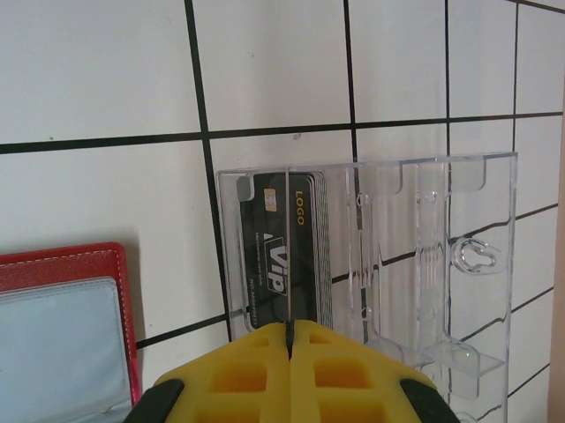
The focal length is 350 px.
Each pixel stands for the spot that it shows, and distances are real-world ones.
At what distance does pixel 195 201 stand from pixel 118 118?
5.2 cm

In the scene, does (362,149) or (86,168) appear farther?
(362,149)

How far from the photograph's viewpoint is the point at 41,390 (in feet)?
0.477

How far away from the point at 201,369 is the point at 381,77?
22.4 centimetres

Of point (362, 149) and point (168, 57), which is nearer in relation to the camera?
point (168, 57)

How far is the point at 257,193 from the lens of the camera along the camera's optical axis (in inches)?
6.87

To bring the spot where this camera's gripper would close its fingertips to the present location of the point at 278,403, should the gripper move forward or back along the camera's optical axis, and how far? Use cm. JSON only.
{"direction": "back", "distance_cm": 3.6}

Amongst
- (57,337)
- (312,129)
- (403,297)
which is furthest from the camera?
(403,297)

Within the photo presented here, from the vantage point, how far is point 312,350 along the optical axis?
0.074m

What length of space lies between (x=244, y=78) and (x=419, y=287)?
20.8 centimetres

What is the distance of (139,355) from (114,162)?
9.6 cm

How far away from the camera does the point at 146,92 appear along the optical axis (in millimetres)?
162

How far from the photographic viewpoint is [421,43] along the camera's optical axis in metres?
0.251

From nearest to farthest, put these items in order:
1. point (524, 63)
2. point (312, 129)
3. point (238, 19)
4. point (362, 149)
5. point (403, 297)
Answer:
point (238, 19) → point (312, 129) → point (362, 149) → point (403, 297) → point (524, 63)

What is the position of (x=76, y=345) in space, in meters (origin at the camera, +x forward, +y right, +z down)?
(0.150, -0.089, 0.056)

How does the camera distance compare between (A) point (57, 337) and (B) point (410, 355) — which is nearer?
(A) point (57, 337)

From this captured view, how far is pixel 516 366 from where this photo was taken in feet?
1.252

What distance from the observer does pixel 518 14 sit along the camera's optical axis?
1.015ft

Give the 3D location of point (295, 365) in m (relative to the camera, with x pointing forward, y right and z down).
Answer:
(0.068, 0.003, 0.030)

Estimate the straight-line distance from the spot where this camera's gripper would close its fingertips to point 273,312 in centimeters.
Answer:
8.9

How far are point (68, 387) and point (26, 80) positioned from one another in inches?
5.12

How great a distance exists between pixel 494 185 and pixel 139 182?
307mm

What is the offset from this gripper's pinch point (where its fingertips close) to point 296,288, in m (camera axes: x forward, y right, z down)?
(0.071, 0.004, 0.000)

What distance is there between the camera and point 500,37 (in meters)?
0.299

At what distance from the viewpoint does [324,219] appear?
0.153 m

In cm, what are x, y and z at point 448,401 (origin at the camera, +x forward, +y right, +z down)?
(32.0, 15.4, 17.3)

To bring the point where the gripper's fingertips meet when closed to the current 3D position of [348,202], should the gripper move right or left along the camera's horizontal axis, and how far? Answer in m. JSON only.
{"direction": "right", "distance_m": 0.042}
